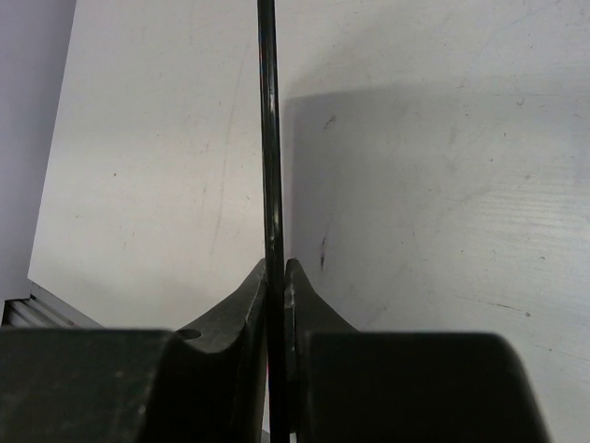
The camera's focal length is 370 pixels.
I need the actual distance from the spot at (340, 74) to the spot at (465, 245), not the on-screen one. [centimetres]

roughly 17.6 centimetres

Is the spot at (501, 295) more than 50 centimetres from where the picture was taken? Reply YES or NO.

NO

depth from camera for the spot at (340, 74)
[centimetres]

Maybe 31.4 centimetres.

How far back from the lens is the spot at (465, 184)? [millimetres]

Its depth is about 245 millimetres.

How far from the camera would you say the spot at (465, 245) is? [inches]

Around 9.5 inches.

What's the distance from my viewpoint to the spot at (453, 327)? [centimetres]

It's roughly 23.8 centimetres from the lens.

